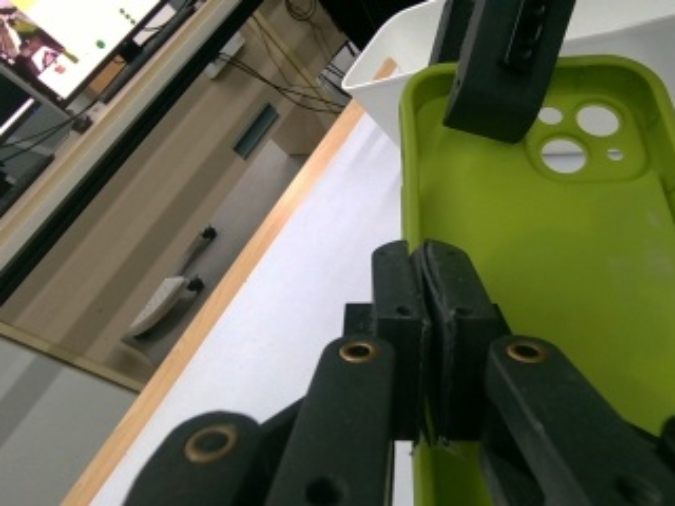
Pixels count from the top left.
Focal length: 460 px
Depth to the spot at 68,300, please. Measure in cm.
136.3
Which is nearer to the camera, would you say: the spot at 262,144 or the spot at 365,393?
spot at 365,393
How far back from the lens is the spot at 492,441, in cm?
6.9
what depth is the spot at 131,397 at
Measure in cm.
146.1
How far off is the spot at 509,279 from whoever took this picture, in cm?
9.8
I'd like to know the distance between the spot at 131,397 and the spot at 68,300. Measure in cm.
35.3
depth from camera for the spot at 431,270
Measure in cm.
8.8
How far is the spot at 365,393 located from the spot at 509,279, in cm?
5.2
